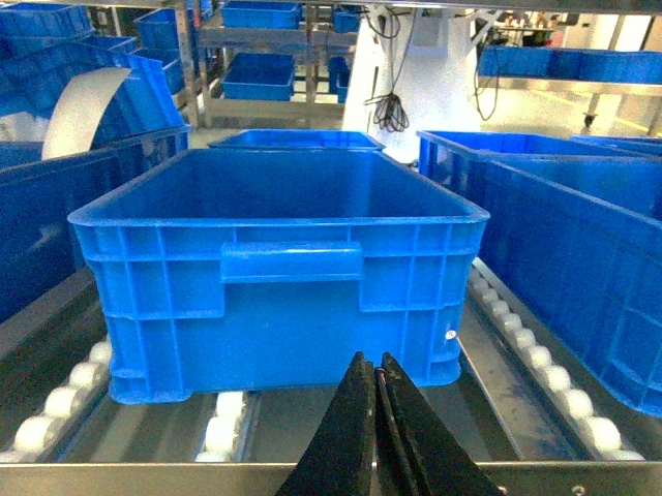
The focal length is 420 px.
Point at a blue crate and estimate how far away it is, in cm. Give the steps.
Position in the image: (249, 268)
Edge pixels: (97, 281), (473, 257)
Size in pixels = √((473 - 97)² + (281 - 257)²) = 377 px
Physical size ≈ 29.0 cm
Depth = focal length × physical size / size in pixels = 420 × 29.0 / 377 = 32.3 cm
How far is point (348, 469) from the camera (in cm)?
6.2
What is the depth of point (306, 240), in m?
0.31
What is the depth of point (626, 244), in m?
0.36
